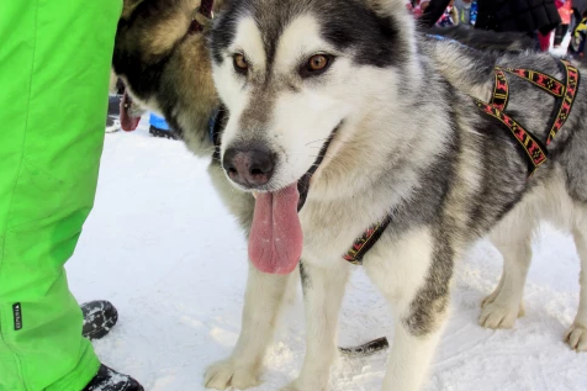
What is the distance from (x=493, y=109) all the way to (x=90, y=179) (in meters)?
1.41

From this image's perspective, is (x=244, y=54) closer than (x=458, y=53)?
Yes

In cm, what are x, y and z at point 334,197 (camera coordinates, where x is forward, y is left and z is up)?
(159, -12, -1)

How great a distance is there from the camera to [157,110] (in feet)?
6.86

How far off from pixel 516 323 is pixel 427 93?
1.47 meters

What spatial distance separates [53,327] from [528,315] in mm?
2124

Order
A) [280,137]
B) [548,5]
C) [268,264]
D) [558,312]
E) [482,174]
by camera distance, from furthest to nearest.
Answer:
[548,5] > [558,312] > [482,174] > [268,264] > [280,137]

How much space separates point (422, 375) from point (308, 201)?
67 centimetres

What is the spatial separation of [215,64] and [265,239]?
552mm

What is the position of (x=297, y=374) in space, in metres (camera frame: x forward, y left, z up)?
(2.13, -0.02, -0.69)

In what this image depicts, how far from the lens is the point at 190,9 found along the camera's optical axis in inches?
77.3

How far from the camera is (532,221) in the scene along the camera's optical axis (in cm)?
264

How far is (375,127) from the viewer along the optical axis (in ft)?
4.89

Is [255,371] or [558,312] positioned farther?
[558,312]

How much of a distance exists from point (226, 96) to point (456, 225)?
0.86 meters

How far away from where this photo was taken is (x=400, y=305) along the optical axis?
5.55 feet

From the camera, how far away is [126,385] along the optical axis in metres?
1.81

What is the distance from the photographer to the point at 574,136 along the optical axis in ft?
7.31

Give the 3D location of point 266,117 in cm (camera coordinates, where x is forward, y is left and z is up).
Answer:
(132, 7, 19)

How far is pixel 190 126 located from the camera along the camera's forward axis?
6.52ft

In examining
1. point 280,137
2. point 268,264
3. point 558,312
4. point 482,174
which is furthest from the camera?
point 558,312

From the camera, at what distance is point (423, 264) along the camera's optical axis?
5.43 feet

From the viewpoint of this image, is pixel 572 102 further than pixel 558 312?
No
